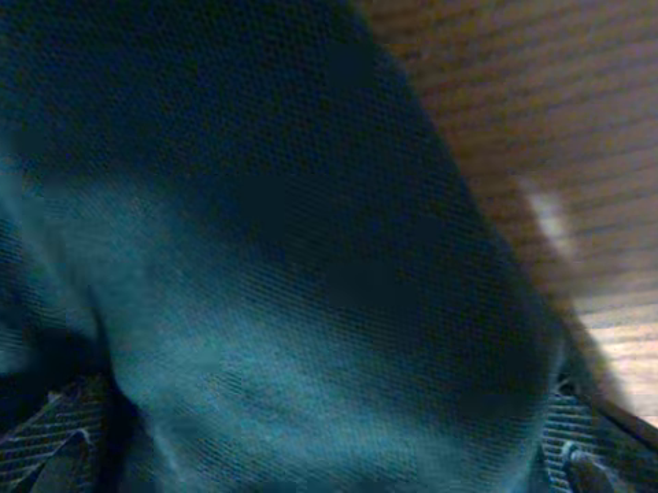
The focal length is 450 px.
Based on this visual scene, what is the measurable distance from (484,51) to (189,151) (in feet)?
0.18

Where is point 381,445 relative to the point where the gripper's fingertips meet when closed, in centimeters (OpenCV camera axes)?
(1.1, 0.2, -1.3)

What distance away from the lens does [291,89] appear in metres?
0.07

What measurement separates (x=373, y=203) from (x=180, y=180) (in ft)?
0.11

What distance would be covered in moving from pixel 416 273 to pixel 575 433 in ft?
0.13

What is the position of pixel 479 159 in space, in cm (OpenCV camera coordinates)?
(2.9, -1.7, 8.7)

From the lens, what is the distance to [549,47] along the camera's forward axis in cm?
7.5

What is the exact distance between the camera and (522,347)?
0.269ft

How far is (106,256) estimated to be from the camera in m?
0.08

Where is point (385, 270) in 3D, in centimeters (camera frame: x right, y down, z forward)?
(1.0, 0.4, 7.8)

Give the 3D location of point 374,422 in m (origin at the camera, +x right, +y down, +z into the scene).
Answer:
(0.008, 0.032, 0.080)

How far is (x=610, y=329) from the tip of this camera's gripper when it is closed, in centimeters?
6.7

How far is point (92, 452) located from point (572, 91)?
11.2 centimetres

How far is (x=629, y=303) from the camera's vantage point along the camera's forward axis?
0.10 meters

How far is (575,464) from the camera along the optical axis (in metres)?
0.08

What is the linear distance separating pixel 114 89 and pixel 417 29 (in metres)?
0.05

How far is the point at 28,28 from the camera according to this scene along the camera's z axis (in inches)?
2.91

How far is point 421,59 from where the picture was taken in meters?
0.08

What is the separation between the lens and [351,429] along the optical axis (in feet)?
0.27

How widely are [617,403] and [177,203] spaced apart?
0.12 metres

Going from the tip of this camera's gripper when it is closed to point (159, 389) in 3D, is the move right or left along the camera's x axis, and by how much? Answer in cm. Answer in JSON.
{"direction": "left", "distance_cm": 3.2}
